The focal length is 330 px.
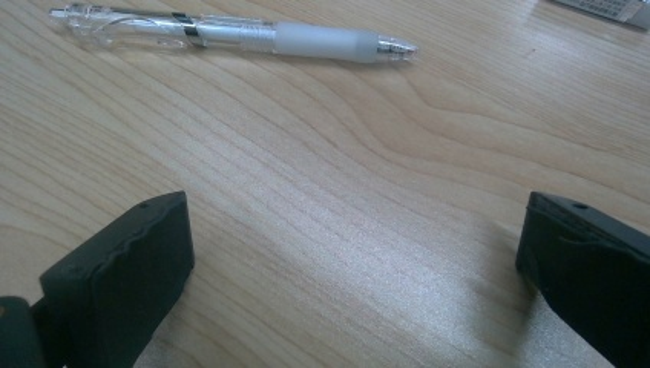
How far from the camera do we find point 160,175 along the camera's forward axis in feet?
0.360

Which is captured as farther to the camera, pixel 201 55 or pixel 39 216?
pixel 201 55

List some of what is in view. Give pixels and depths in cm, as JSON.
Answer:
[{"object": "pen", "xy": [230, 32], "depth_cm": 12.8}]

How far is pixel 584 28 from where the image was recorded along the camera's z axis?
0.461 ft

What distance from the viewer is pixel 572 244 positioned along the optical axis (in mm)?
68

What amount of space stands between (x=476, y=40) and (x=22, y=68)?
0.183 metres

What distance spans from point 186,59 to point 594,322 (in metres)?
0.150

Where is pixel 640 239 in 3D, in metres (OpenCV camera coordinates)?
(0.058, 0.010, 0.061)

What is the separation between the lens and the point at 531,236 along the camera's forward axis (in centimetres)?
7.9

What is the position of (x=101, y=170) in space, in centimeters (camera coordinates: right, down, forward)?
(-7.4, -0.4, 11.1)

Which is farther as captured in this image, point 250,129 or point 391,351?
point 250,129

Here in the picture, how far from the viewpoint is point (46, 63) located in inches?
5.22

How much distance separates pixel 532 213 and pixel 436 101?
2.33 inches

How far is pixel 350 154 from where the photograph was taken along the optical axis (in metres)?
0.113

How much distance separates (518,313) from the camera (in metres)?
0.091

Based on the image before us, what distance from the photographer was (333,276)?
9.5 cm

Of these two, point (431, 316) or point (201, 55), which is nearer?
point (431, 316)

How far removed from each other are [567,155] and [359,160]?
71mm
